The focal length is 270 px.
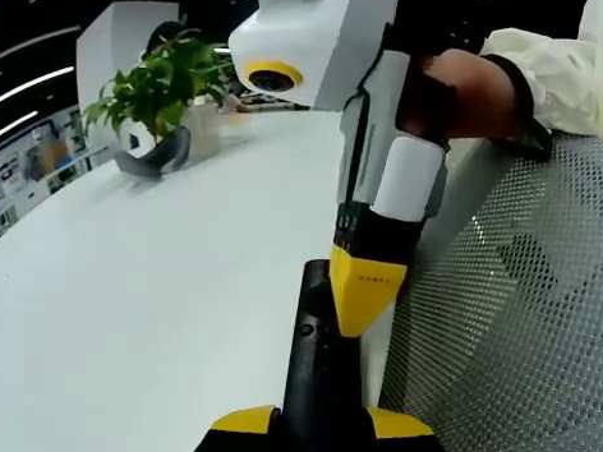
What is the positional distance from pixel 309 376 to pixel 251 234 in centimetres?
17.7

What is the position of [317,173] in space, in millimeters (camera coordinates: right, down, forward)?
(24, -83, 416)

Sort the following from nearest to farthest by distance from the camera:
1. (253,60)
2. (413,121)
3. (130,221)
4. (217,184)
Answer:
(413,121) < (253,60) < (130,221) < (217,184)

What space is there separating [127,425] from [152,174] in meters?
0.455

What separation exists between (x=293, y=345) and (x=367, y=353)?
4.5 cm

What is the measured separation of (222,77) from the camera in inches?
22.49

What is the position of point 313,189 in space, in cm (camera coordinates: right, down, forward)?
(1.6, -4.9, 35.7)

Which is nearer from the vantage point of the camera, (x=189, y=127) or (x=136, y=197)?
(x=136, y=197)

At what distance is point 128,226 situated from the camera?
0.317m

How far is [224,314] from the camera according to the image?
17.5 cm

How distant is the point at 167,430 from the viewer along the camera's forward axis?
10.0 centimetres

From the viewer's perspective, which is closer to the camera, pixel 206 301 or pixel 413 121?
pixel 413 121

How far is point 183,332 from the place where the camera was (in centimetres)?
16.2

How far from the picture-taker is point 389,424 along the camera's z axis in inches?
2.87

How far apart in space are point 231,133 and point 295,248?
57.8 cm

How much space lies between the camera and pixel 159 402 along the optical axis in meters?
0.115

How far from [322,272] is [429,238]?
0.305 ft

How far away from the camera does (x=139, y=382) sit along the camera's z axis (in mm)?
126

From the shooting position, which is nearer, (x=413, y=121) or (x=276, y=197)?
(x=413, y=121)

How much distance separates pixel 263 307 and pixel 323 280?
0.050m

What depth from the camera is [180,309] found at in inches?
7.14

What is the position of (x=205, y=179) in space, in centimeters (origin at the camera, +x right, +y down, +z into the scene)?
(-16.4, -8.3, 43.7)

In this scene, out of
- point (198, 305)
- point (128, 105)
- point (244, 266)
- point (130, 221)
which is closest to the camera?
point (198, 305)
